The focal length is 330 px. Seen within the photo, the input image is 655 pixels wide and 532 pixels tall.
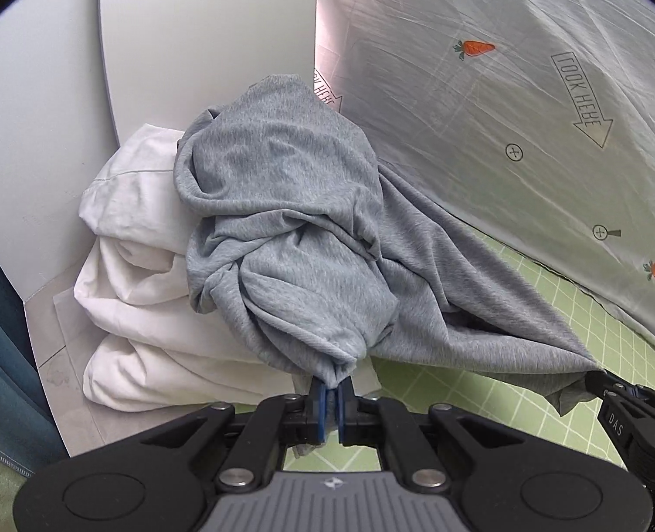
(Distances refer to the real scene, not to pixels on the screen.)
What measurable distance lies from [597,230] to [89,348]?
2.337 feet

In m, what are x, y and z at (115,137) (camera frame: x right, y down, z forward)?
(-0.290, -0.189, 0.358)

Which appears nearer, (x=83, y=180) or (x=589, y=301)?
(x=83, y=180)

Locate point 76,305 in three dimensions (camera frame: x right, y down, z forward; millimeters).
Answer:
(-321, 38, 326)

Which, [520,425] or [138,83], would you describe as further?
[138,83]

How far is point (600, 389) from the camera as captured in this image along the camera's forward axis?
0.162m

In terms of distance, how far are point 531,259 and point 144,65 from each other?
0.656 metres

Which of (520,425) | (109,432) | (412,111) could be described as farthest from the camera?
(412,111)

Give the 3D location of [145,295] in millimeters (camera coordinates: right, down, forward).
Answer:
(-169, 23, 269)

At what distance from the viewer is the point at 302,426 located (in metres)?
0.091

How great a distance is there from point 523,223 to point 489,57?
27.6cm

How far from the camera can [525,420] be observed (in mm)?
267

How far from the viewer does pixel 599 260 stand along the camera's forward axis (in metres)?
0.396

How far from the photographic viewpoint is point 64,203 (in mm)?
348

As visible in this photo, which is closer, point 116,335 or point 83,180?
point 116,335

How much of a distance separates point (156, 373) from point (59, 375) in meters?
0.162

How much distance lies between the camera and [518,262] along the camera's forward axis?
45.9 cm

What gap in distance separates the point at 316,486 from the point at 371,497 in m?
0.011

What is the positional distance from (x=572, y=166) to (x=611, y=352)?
28.5cm

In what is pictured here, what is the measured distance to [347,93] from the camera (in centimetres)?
58.4

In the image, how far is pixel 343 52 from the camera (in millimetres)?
534

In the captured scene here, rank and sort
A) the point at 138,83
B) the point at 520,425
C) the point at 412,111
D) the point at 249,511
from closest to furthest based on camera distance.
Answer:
1. the point at 249,511
2. the point at 520,425
3. the point at 138,83
4. the point at 412,111

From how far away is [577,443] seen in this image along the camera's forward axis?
0.241 meters
